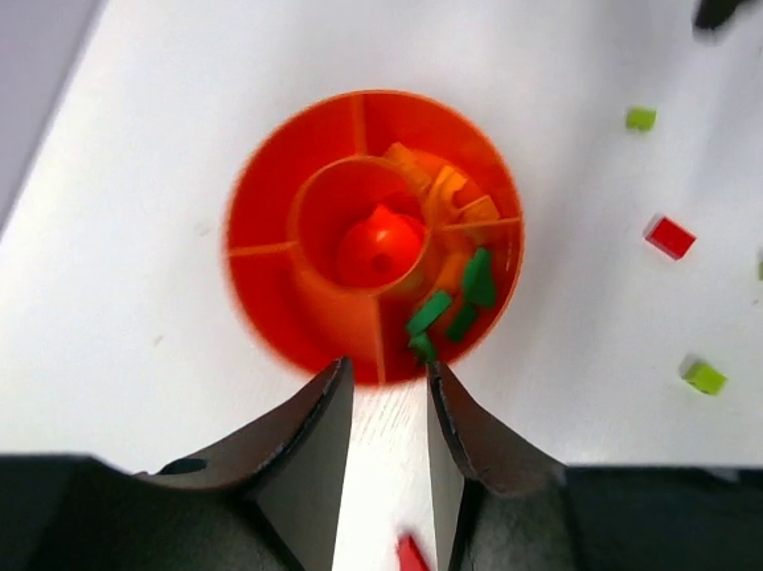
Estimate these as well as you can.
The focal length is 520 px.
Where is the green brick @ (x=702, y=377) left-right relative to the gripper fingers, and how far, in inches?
7.1 in to the right to line up with the green brick @ (x=702, y=377).

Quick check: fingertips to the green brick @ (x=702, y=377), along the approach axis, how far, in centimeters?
Still 8.4 cm.

